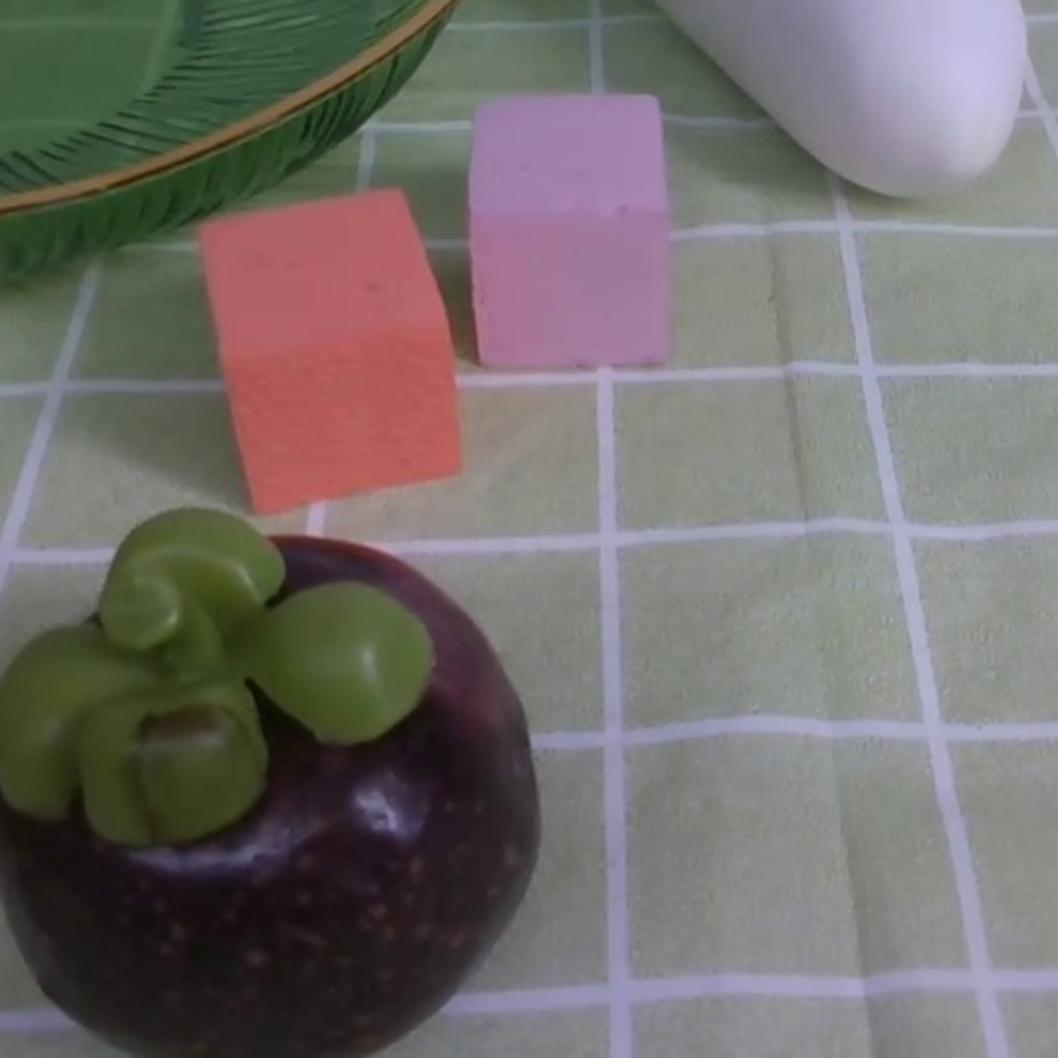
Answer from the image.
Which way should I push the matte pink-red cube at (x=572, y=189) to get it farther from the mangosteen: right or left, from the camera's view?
right

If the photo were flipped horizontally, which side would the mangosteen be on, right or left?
right

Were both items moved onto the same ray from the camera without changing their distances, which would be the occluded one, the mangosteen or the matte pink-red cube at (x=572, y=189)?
the matte pink-red cube

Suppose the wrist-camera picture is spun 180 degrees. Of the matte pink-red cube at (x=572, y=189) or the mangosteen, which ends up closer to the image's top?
the mangosteen

